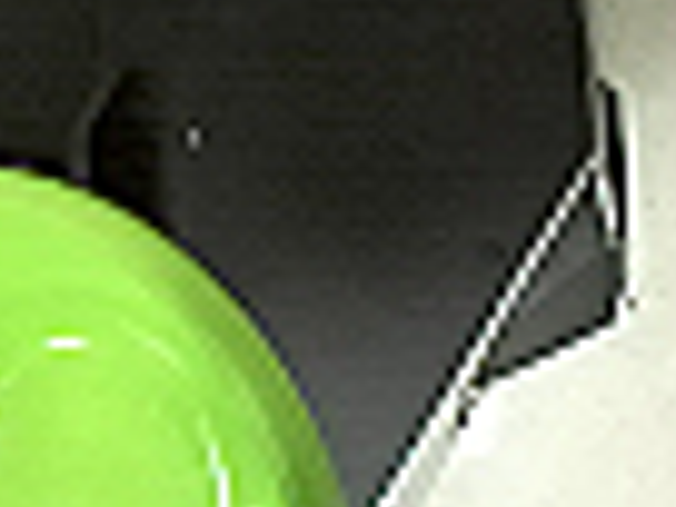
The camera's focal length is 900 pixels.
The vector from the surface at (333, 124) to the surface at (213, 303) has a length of 0.28 m.
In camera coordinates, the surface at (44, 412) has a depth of 0.17 m.
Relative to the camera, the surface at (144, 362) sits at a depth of 0.16 m.
